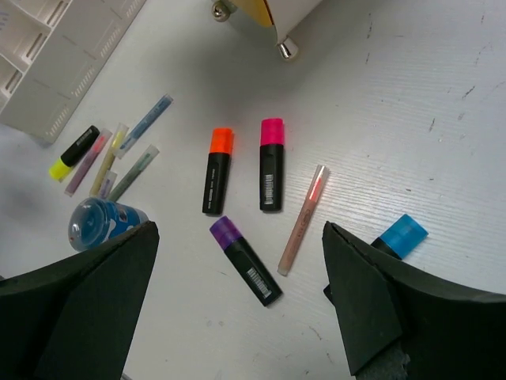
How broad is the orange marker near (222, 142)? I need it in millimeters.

It measures about 26 millimeters.

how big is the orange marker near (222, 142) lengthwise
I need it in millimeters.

It's about 105 millimeters long.

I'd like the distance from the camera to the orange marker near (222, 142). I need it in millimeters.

It's about 374 millimeters away.

